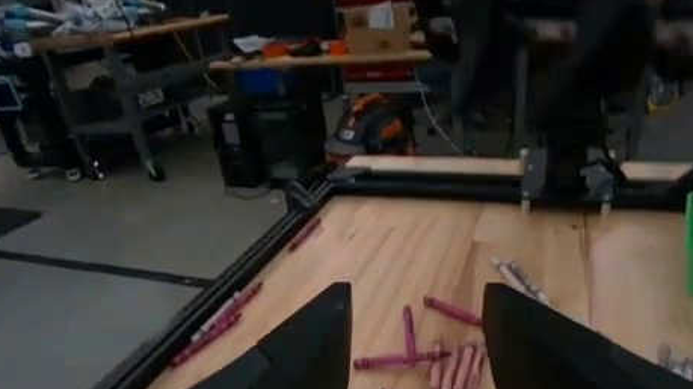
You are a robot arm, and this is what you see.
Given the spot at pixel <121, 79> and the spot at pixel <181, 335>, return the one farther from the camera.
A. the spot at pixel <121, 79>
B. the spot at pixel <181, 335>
A
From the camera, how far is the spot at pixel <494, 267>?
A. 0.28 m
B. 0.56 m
B
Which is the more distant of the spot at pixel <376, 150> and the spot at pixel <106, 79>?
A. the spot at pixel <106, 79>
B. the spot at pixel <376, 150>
A
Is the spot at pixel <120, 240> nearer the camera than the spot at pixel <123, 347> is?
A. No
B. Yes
A
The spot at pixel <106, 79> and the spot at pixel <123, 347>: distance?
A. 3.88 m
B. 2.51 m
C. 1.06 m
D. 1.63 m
B
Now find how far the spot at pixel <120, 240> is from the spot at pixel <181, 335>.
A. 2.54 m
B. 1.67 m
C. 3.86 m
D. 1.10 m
A
